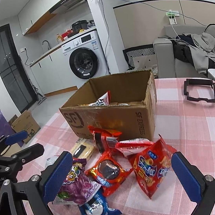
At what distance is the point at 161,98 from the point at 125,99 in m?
0.12

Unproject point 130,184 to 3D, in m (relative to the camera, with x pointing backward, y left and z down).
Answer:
(-0.184, -0.040, 0.140)

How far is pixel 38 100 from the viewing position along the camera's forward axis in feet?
8.83

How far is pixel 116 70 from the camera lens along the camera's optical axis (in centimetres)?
176.6

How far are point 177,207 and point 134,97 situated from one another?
32.0 cm

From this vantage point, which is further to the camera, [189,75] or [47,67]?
[47,67]

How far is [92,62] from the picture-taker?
5.830ft

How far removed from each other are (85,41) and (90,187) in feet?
5.92

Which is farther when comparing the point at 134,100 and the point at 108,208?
the point at 134,100

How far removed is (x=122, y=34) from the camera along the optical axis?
1.84 m

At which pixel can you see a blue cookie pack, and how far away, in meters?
(97,211), 0.134 meters

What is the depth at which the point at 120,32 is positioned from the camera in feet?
5.99

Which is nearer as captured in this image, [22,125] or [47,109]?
[22,125]

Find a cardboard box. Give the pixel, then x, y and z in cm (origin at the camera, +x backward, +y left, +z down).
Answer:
[116, 119], at (-22.2, -1.7, 2.2)

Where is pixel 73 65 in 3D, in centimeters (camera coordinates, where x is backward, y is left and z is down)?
(-183.8, 56.1, -69.3)

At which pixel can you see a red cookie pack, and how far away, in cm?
(109, 170), 19.4 cm

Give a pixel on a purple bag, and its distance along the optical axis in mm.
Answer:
(75,187), 163 mm

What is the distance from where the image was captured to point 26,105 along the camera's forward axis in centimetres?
241.0

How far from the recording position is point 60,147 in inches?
13.14

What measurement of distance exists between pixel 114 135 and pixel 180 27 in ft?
6.54

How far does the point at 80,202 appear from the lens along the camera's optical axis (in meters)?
0.15
